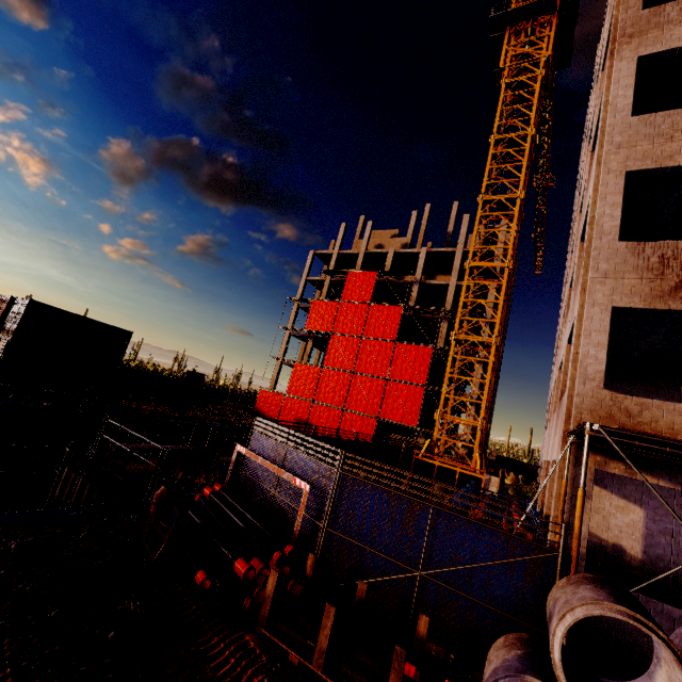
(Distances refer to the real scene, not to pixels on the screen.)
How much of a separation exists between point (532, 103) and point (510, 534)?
29.0 meters

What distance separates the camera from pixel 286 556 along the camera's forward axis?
6.64 meters

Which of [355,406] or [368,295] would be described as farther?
[368,295]

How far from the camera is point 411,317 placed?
3756 centimetres

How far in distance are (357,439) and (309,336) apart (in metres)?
26.6

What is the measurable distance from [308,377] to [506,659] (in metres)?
35.2

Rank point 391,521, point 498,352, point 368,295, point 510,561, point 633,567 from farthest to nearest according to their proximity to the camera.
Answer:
point 368,295 → point 498,352 → point 633,567 → point 391,521 → point 510,561

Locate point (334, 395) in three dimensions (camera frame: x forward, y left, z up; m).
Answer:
(36.75, 0.75, -5.91)

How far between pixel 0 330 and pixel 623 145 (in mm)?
31073

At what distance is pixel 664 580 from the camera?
1220 cm

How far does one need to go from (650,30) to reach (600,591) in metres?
15.0

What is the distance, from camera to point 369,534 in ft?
21.5

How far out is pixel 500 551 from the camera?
5.52 m

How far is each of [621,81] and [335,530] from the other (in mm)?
14683

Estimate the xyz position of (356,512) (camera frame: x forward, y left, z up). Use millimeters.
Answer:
(6777, -307, -3399)

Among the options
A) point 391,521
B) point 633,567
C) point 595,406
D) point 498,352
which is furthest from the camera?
point 498,352

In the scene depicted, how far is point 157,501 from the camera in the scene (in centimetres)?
631

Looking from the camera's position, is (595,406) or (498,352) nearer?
(595,406)

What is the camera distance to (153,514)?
6289 mm

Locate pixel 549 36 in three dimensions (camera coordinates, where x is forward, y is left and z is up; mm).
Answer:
(26125, -15961, 23308)

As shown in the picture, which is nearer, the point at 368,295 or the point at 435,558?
the point at 435,558

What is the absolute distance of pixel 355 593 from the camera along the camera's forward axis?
635 centimetres

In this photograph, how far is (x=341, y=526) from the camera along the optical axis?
6828mm
